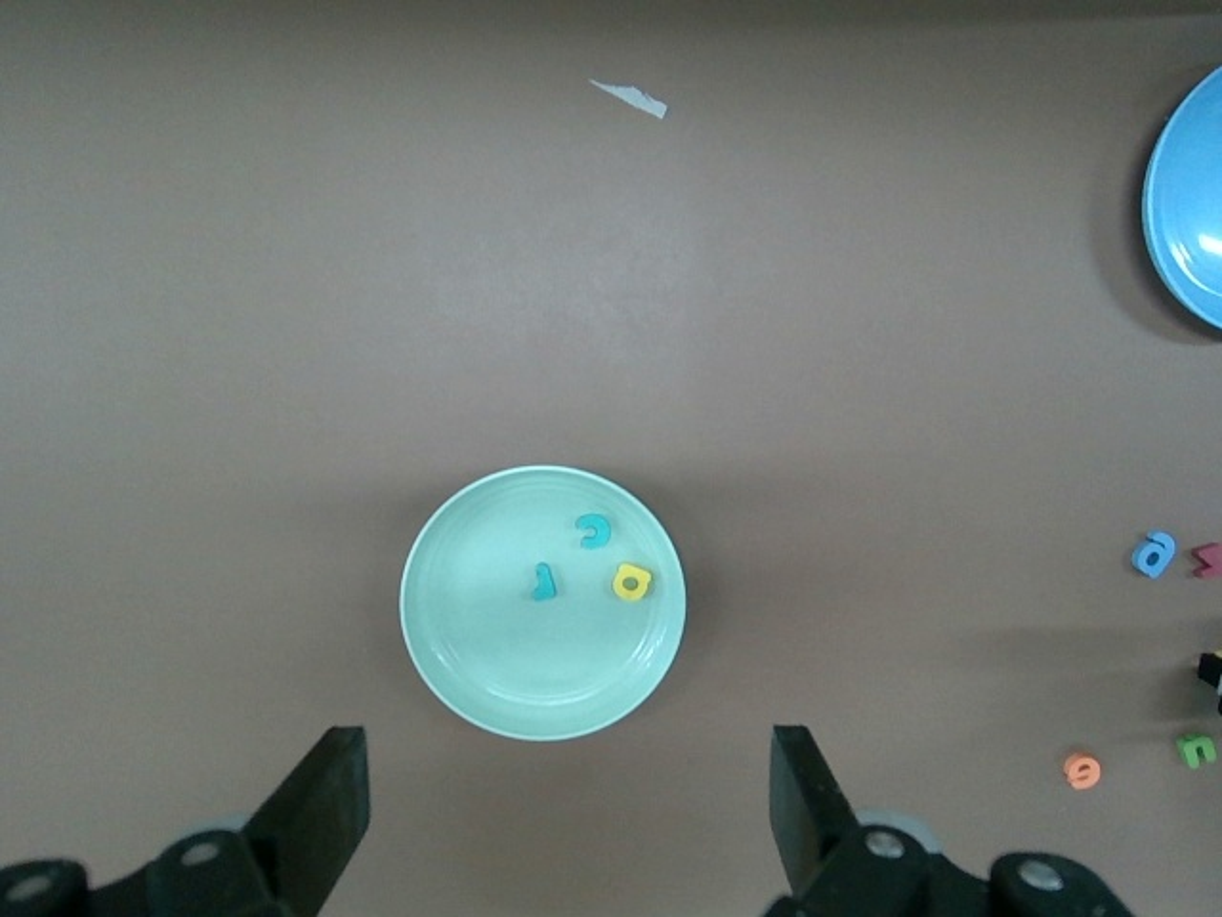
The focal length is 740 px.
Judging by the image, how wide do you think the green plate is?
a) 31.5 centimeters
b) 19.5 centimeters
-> b) 19.5 centimeters
